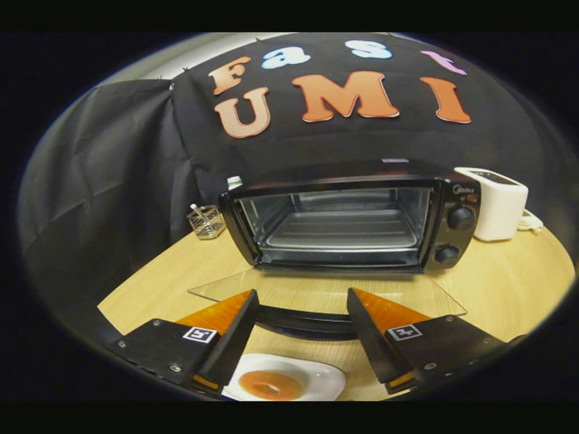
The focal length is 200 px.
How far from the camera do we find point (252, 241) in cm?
30.3

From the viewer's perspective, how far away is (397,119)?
0.521m

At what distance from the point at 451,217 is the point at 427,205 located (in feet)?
0.111

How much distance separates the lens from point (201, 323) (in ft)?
0.294

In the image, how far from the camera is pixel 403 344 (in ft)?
0.184

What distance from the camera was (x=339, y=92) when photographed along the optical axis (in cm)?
53.9

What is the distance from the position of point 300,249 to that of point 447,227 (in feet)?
0.679

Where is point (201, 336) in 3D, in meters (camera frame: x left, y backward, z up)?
(0.043, -0.071, -0.064)

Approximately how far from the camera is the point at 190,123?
2.586 feet

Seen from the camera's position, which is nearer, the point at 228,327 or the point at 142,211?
the point at 228,327

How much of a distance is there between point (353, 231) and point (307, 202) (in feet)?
0.535

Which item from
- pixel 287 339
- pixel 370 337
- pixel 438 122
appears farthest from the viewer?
pixel 438 122

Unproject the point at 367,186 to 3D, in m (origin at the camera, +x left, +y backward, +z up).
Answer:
(-0.085, -0.203, 0.039)

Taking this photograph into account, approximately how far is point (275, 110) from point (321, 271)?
0.683 m

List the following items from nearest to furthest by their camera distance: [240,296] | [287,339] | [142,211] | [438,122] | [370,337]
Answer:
[370,337] → [240,296] → [287,339] → [438,122] → [142,211]

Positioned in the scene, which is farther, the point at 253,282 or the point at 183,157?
the point at 183,157

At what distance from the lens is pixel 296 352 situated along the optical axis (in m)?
0.181

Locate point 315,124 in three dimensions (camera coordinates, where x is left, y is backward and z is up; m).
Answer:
(-0.089, -0.640, 0.387)

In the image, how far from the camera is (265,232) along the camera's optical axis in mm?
331

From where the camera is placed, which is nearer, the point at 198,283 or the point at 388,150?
the point at 198,283

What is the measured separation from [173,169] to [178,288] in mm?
740

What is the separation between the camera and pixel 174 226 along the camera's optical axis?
86.3 centimetres

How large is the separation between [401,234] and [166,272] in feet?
1.721
